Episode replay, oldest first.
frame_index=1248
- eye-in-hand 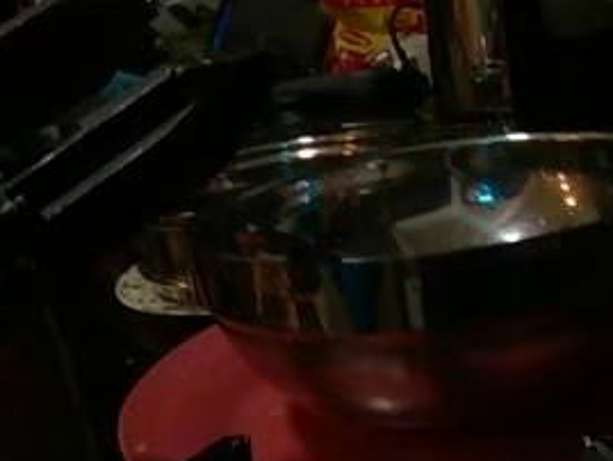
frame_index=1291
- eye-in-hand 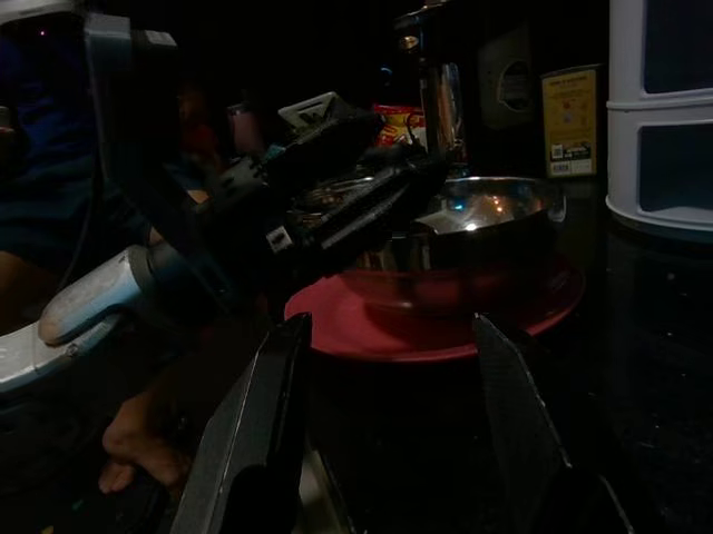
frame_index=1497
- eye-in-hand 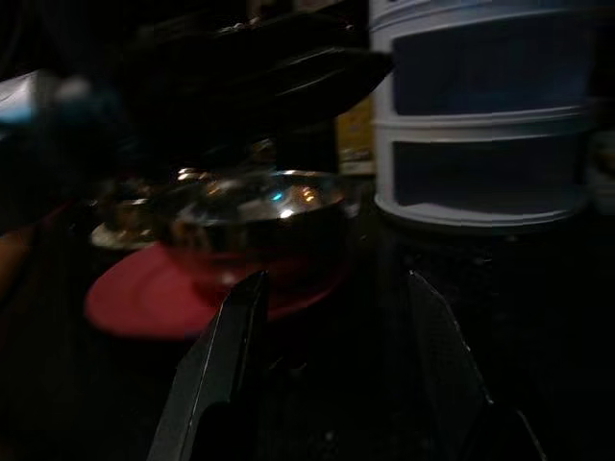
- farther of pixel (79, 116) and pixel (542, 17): pixel (542, 17)
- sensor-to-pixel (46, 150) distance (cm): 17
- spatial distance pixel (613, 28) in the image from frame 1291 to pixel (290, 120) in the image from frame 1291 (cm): 85
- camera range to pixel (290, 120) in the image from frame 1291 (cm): 113
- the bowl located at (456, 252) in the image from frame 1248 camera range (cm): 23
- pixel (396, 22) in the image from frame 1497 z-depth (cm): 38
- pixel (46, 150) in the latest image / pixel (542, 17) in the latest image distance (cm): 40
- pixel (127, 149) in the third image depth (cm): 18
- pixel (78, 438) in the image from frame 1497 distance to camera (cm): 19
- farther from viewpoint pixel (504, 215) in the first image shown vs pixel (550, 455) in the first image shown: pixel (504, 215) in the first image shown
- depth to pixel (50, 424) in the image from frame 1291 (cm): 19
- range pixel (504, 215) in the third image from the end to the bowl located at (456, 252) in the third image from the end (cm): 11
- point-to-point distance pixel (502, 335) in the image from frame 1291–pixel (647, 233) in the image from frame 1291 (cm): 38
